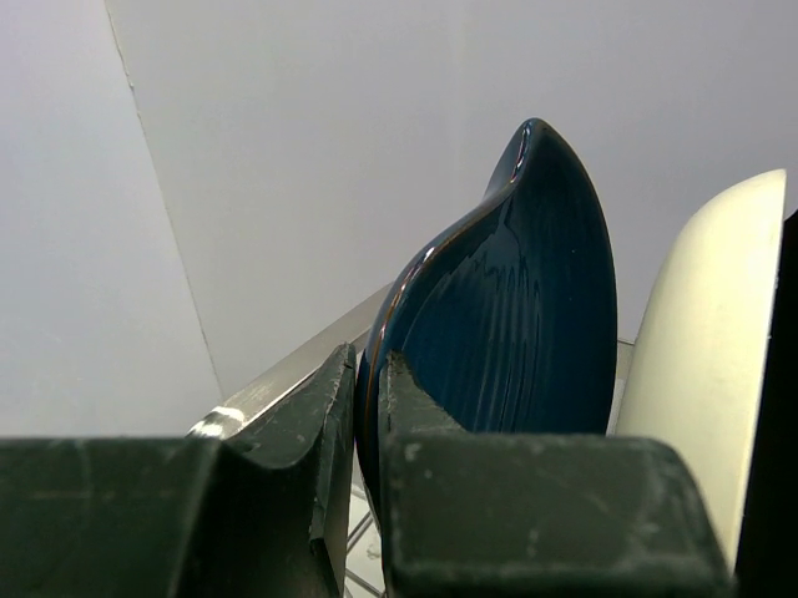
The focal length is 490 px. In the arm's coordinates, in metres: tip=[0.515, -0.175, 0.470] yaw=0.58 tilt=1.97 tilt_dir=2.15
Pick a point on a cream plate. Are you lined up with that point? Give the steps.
Cream plate: pixel (711, 349)
Going straight down, the gripper lands at: (372, 358)
Gap right in the image ≈ 0.069 m
Gap up in the image ≈ -0.044 m
Image right, in the arm's axes = (cos(yaw), sin(yaw)) = (cos(0.58), sin(0.58)) = (0.836, 0.548)
Image up, in the arm's axes = (-sin(yaw), cos(yaw)) = (-0.548, 0.836)
Move = gap right × image right + gap up × image up = 0.069 × (0.836, 0.548) + (-0.044) × (-0.548, 0.836) = (0.082, 0.001) m
New position = tip + move = (0.515, -0.175) + (0.082, 0.001) = (0.597, -0.174) m
Length of the move = √(0.082² + 0.001²) = 0.082 m
Lined up (within 0.02 m)? 0.082 ≥ 0.02, so no
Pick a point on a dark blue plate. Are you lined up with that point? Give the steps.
Dark blue plate: pixel (513, 325)
Going straight down, the gripper lands at: (372, 358)
Gap right in the image ≈ 0.051 m
Gap up in the image ≈ 0.034 m
Image right, in the arm's axes = (cos(yaw), sin(yaw)) = (cos(0.58), sin(0.58)) = (0.836, 0.548)
Image up, in the arm's axes = (-sin(yaw), cos(yaw)) = (-0.548, 0.836)
Move = gap right × image right + gap up × image up = 0.051 × (0.836, 0.548) + 0.034 × (-0.548, 0.836) = (0.024, 0.056) m
New position = tip + move = (0.515, -0.175) + (0.024, 0.056) = (0.539, -0.119) m
Length of the move = √(0.024² + 0.056²) = 0.061 m
Lined up (within 0.02 m)? 0.061 ≥ 0.02, so no
